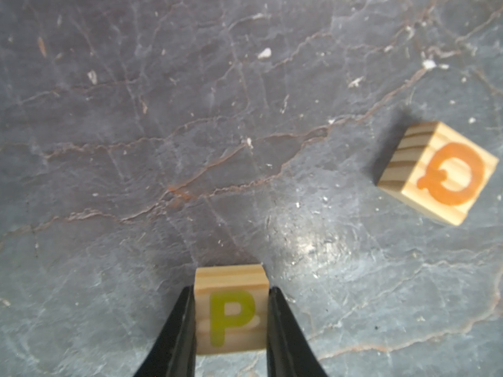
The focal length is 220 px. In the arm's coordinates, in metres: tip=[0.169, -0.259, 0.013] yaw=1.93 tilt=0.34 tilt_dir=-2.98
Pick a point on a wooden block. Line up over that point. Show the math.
Wooden block: at (438, 172)
Spot straight below the gripper: (230, 300)
Offset right in the picture ≈ 0.080 m
Offset up in the picture ≈ 0.054 m
Picture right, in the arm's axes = (cos(yaw), sin(yaw)) = (cos(1.93), sin(1.93)) = (-0.352, 0.936)
Picture up, in the arm's axes = (-sin(yaw), cos(yaw)) = (-0.936, -0.352)
Move = offset right * picture right + offset up * picture up = 0.080 * (-0.352, 0.936) + 0.054 * (-0.936, -0.352) = (-0.079, 0.056) m
New position = tip + move = (0.169, -0.259) + (-0.079, 0.056) = (0.090, -0.203) m
Distance to move = sqrt((-0.079)^2 + 0.056^2) = 0.097 m
Lined up before moving (within 0.02 m)? 0.097 >= 0.02, so no
